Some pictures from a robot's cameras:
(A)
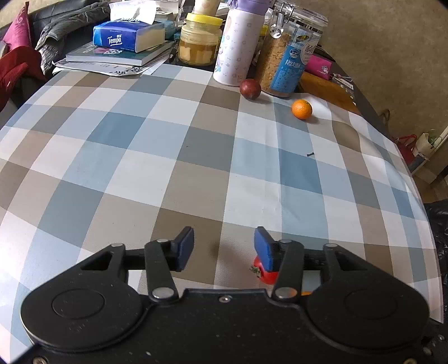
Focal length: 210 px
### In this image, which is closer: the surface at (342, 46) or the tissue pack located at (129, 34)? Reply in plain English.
The tissue pack located at (129, 34), by the look of it.

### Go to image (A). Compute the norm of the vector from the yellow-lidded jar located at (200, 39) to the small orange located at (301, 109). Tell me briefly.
237 mm

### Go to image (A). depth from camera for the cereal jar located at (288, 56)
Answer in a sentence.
The camera is 303 mm from the cereal jar located at (288, 56).

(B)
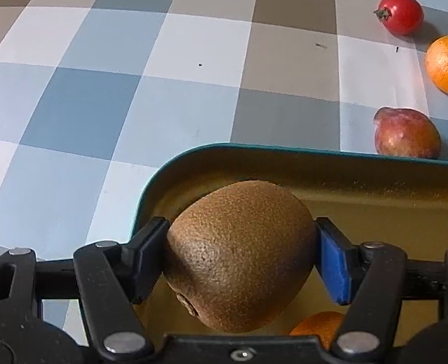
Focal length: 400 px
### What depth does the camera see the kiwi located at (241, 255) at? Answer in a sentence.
I'd estimate 123 mm.

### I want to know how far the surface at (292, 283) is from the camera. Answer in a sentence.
I'd say 128 mm.

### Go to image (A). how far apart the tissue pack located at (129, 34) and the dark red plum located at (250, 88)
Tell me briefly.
283 mm

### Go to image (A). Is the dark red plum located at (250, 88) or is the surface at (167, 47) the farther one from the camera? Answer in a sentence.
The surface at (167, 47) is the more distant one.

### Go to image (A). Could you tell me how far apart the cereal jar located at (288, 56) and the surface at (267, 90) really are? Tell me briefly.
Best guess: 83 mm.

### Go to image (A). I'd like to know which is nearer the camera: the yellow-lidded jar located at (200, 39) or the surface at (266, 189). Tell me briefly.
The surface at (266, 189), by the look of it.

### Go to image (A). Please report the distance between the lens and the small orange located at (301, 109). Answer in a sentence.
The depth is 332 mm.

